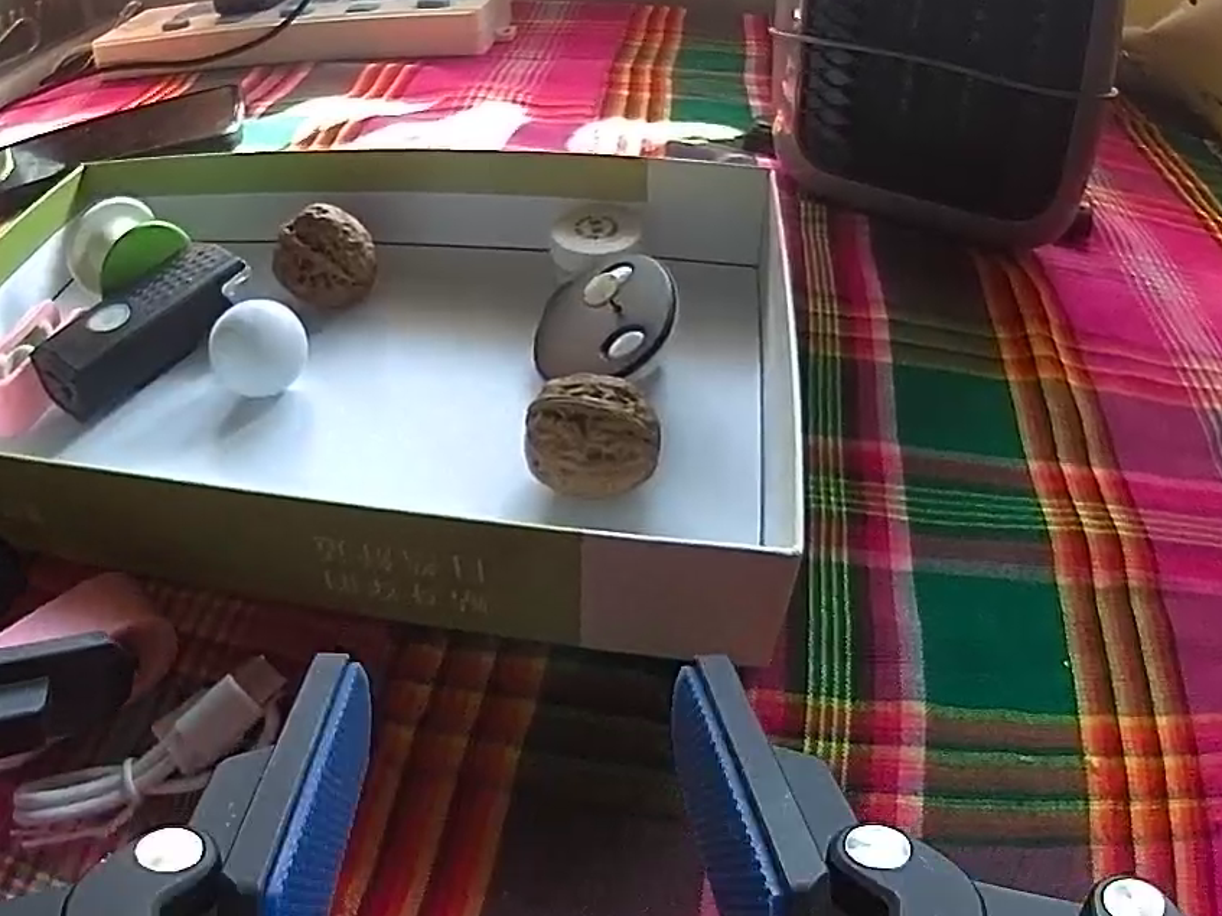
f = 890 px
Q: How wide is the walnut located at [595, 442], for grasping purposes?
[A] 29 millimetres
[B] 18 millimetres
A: A
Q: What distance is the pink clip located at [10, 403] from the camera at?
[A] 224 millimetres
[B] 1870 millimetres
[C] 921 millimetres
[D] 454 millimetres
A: A
